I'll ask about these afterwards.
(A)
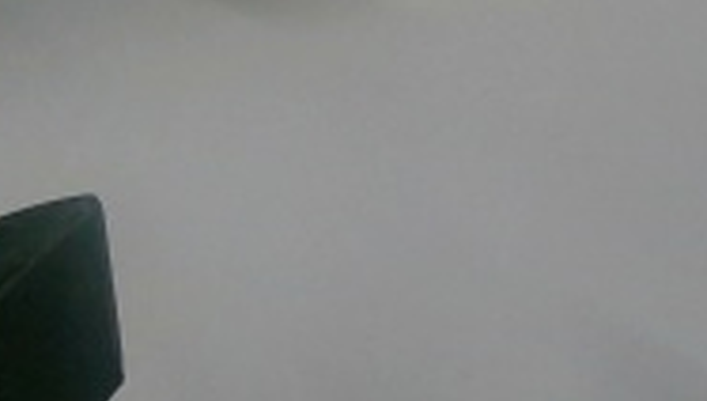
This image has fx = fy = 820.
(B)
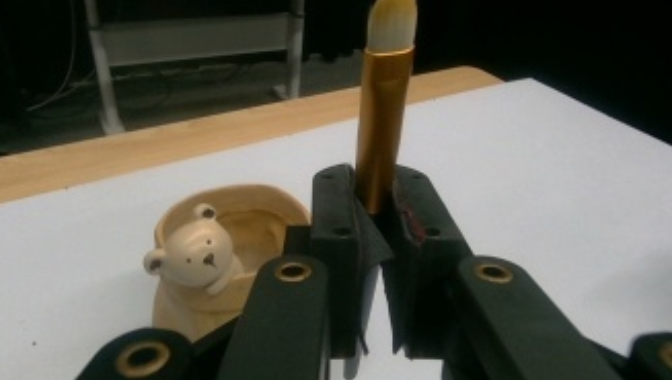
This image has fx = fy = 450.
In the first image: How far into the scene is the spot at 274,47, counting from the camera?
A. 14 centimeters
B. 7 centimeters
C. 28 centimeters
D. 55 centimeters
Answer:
C. 28 centimeters
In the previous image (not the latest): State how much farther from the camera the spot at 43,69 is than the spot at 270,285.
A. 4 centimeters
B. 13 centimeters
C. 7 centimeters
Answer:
C. 7 centimeters
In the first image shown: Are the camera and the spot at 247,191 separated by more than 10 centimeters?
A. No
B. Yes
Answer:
B. Yes
